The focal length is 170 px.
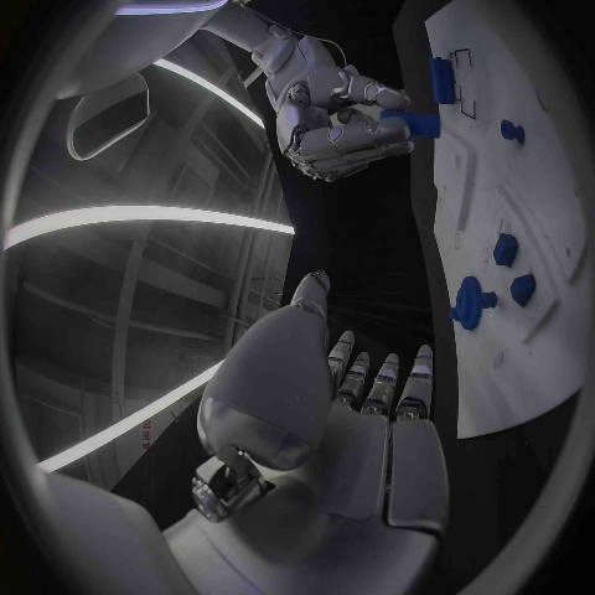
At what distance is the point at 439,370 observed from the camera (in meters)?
0.27

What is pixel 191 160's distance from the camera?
1906 mm

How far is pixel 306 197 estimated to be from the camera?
5.073 feet

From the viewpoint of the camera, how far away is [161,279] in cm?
154.1

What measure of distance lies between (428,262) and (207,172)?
3.02m

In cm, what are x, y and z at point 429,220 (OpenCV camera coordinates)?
(35.0, -16.8, 35.4)

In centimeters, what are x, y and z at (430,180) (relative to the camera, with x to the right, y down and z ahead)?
(32.7, -23.5, 30.2)

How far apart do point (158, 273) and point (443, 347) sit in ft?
7.52

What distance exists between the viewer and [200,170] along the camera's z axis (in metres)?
2.08

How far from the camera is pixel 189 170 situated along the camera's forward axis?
1.92 metres

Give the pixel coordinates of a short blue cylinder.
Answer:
(415, 122)

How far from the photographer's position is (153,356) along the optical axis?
1.77 meters

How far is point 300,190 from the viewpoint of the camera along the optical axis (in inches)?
60.25
